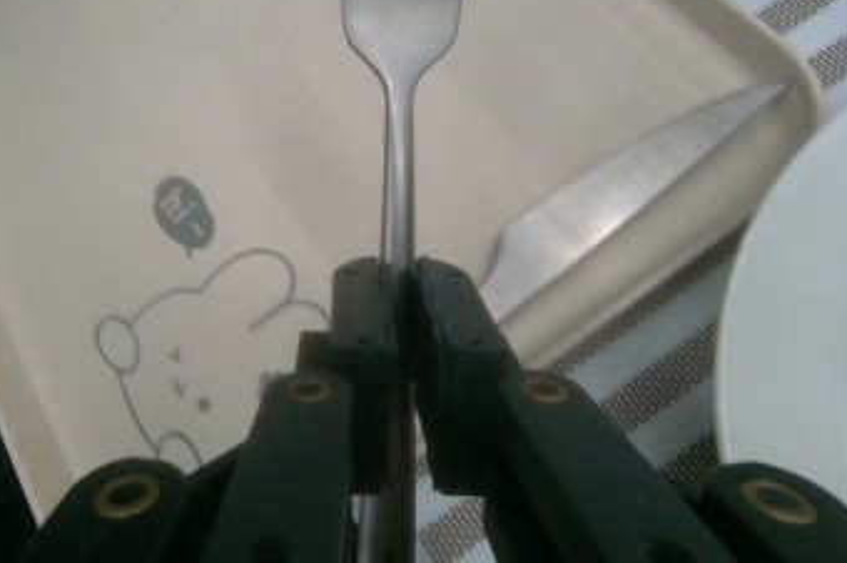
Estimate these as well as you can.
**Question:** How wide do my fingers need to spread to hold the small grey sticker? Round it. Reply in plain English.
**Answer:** Roughly 2 cm.

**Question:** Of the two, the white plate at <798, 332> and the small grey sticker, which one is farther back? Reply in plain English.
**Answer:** The small grey sticker lies farther out.

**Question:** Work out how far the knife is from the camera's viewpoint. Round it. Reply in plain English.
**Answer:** The depth is 17 cm.

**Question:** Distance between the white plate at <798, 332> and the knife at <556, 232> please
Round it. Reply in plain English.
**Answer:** I'd say 7 cm.

